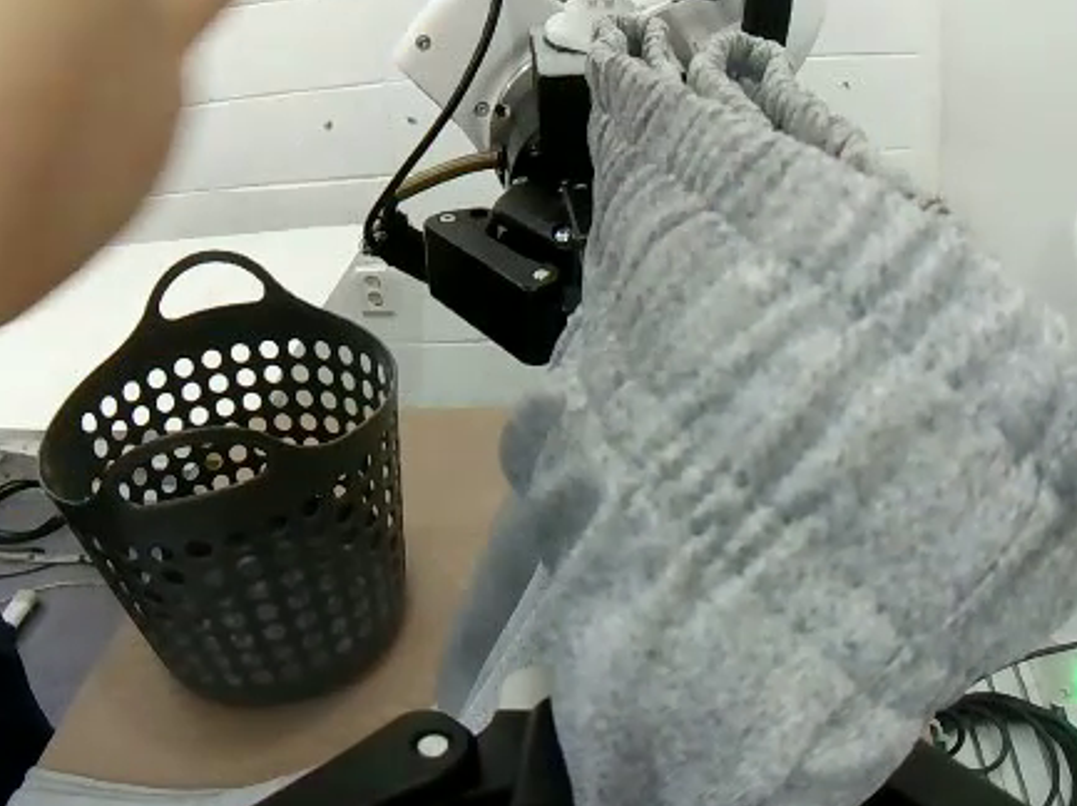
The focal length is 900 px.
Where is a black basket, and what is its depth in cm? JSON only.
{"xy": [220, 396], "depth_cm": 66.6}
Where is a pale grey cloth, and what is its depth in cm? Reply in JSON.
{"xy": [866, 516], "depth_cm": 7.5}
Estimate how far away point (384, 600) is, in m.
0.588
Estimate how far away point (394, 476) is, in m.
0.579
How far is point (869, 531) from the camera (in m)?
0.075
